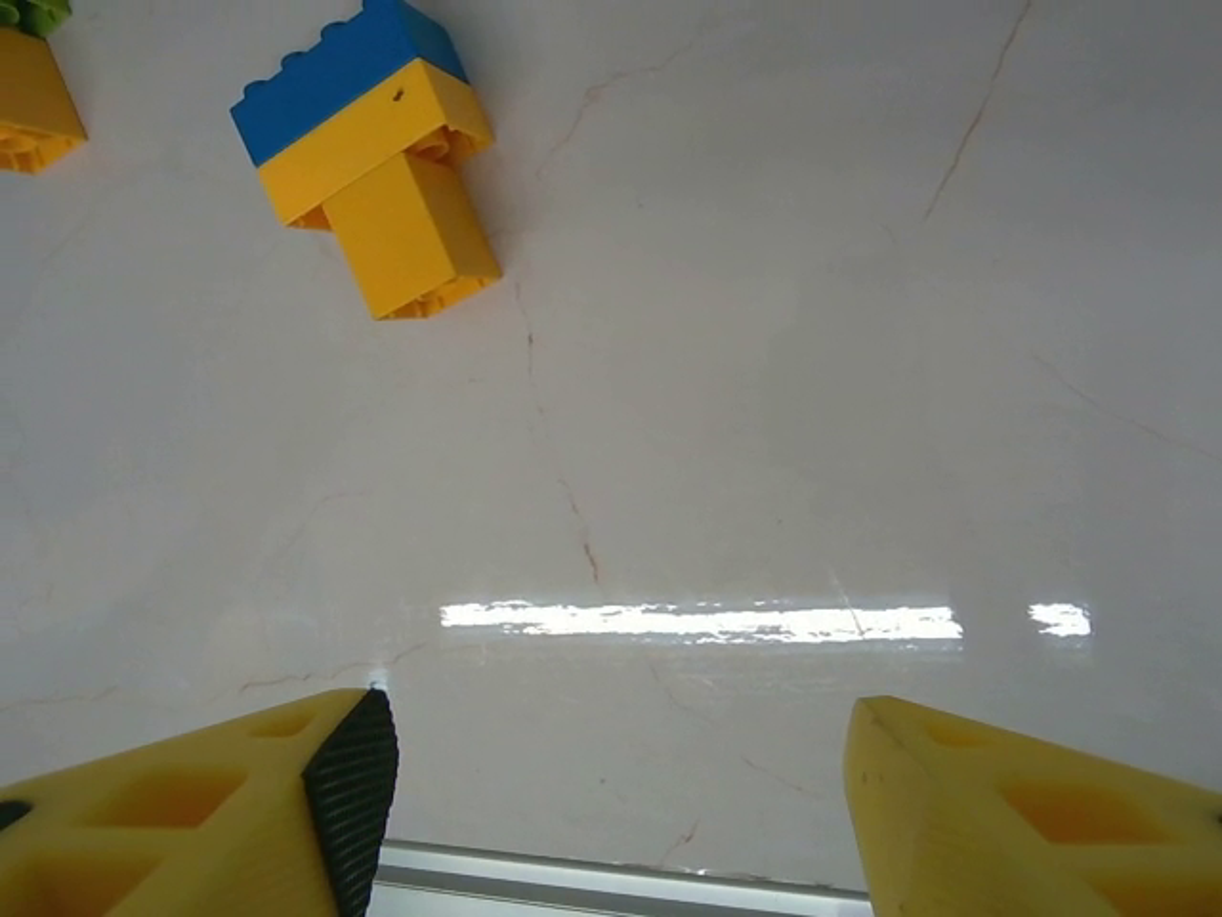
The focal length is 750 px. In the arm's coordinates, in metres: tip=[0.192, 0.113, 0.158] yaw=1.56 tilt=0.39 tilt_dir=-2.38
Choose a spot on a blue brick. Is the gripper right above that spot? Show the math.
Blue brick: at (319, 81)
Going straight down, the gripper lands at: (748, 480)
Error right in the picture ≈ -0.122 m
Error up in the picture ≈ 0.116 m
Picture right, in the arm's axes = (cos(yaw), sin(yaw)) = (cos(1.56), sin(1.56)) = (0.011, 1.000)
Picture up, in the arm's axes = (-sin(yaw), cos(yaw)) = (-1.000, 0.011)
Move = error right · picture right + error up · picture up = -0.122 · (0.011, 1.000) + 0.116 · (-1.000, 0.011) = (-0.117, -0.121) m
Goal = tip + move = (0.192, 0.113) + (-0.117, -0.121) = (0.075, -0.008) m
Length of the move = √((-0.117)² + (-0.121)²) = 0.168 m
Lined up (within 0.02 m)? 0.168 ≥ 0.02, so no
